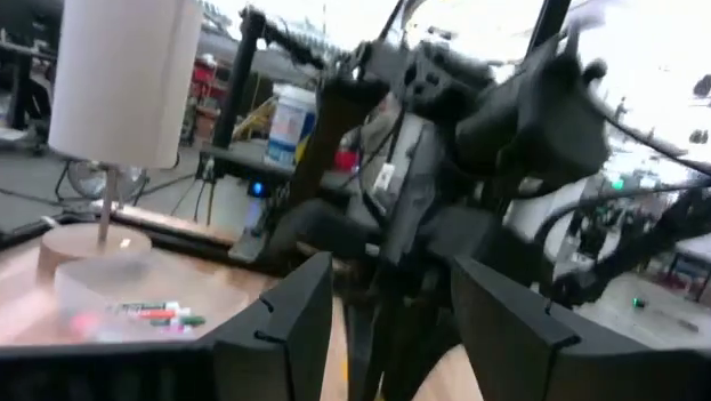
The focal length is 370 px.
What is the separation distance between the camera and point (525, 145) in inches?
7.87

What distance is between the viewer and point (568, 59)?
202 mm

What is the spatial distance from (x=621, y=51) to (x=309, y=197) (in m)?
4.02

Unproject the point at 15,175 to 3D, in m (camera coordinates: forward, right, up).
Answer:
(2.867, -2.611, 0.192)

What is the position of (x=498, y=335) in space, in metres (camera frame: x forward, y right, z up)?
(0.076, 0.030, -0.028)

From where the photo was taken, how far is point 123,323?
1.229 feet

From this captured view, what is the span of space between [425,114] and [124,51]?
40.1cm

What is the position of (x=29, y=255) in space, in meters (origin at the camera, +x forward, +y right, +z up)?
(0.524, -0.460, -0.077)

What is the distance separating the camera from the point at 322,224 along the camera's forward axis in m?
0.20

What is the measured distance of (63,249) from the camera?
0.51 metres

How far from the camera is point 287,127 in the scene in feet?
3.22

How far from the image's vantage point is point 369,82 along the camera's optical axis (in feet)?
1.65

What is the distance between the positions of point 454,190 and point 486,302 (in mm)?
167

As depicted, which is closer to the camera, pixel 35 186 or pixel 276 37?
pixel 276 37

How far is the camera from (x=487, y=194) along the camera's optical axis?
0.24 metres

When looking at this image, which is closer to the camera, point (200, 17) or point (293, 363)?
point (293, 363)

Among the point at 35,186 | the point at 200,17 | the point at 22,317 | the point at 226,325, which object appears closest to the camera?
the point at 226,325

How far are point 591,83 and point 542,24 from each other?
1.721 ft

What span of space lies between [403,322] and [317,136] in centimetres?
39.6

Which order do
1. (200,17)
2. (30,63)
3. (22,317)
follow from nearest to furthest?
(22,317), (200,17), (30,63)

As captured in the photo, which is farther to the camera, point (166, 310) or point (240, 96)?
point (240, 96)

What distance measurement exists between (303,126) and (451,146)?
2.521ft

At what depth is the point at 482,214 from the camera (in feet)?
0.65
